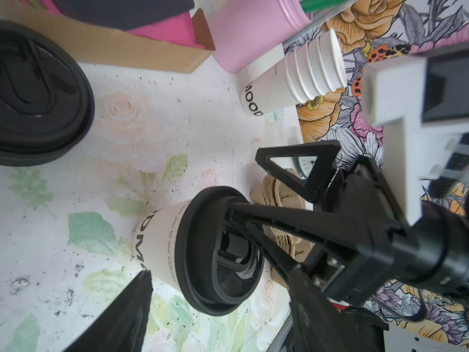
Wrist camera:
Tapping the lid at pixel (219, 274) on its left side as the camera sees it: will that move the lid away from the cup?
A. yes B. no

B

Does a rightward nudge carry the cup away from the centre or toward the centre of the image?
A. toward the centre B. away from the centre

B

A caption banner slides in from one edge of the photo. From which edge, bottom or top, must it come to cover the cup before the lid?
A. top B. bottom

A

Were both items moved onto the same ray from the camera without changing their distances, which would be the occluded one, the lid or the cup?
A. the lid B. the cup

B

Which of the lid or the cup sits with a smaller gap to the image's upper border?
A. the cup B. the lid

A

